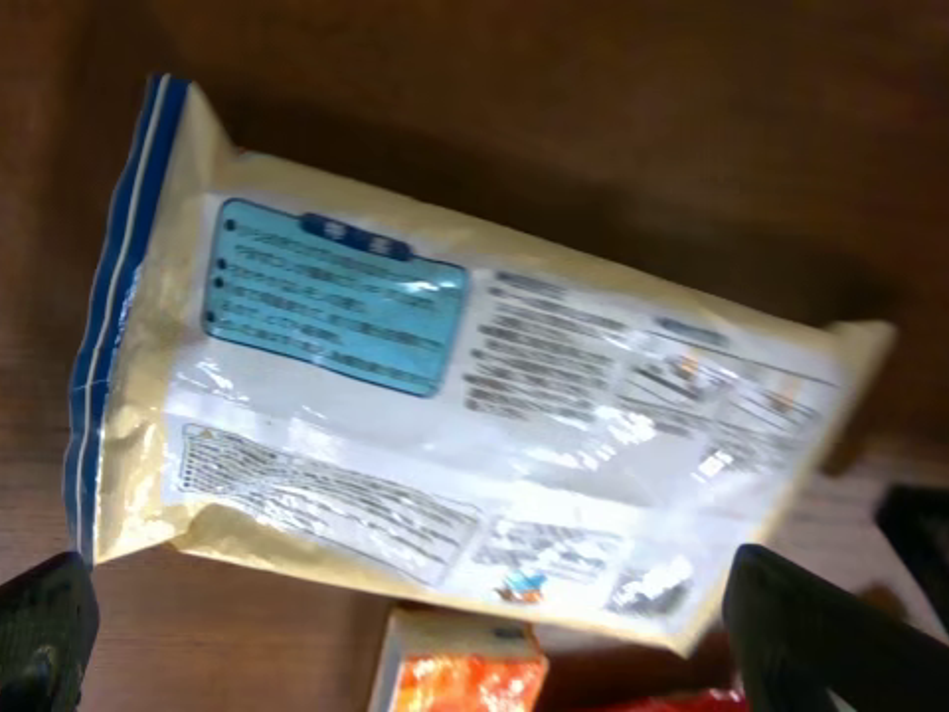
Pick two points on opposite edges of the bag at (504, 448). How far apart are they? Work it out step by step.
Physical size ≈ 20.5 cm
Endpoints: (91, 304), (759, 537)
Apparent size = √((759 − 91)² + (537 − 304)²) = 707 px
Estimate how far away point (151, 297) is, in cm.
15.0
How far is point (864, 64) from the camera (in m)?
0.178
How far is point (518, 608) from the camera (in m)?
0.206
